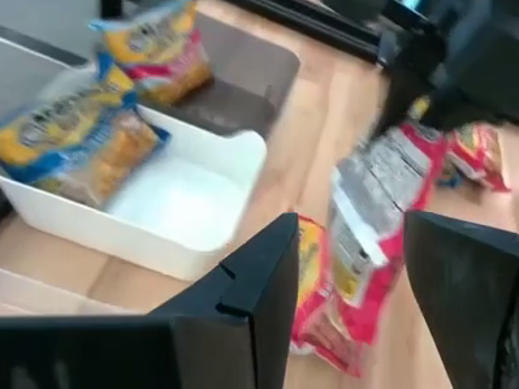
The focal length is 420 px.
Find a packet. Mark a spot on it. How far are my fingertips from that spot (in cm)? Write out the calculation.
Where the fingertips would meet: at (351, 232), depth ≈ 11.0 cm
Packet: at (72, 142), depth ≈ 35.1 cm
Forward = object depth - fingertip depth = 35.1 - 11.0 = 24.1 cm
Right of the fingertips ≈ -21.2 cm
Down from the fingertips ≈ -3.3 cm
Straight-line distance = √(forward² + right² + down²) = √(24.1² + (-21.2)² + (-3.3)²) = 32.3 cm
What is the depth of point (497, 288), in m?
0.07
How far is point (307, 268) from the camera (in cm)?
39.3
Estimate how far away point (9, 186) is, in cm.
31.3
